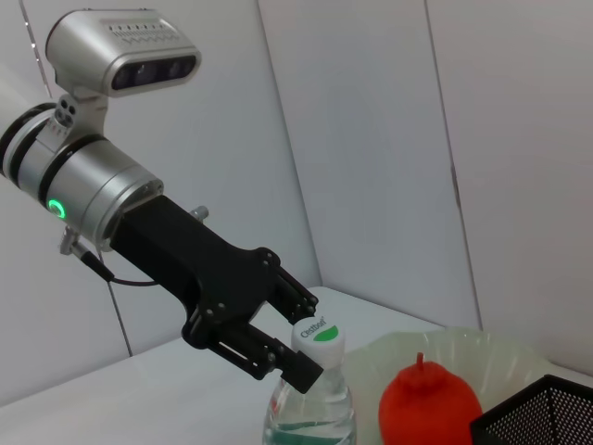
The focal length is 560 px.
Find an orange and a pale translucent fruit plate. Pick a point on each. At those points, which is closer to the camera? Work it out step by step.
Orange: pixel (428, 403), depth ~ 46.0 cm
Pale translucent fruit plate: pixel (482, 356), depth ~ 54.6 cm
Comparison: 46.0 < 54.6
Closer to the camera: orange
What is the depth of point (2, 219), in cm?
77.2
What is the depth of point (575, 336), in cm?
53.9
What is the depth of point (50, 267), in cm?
80.7
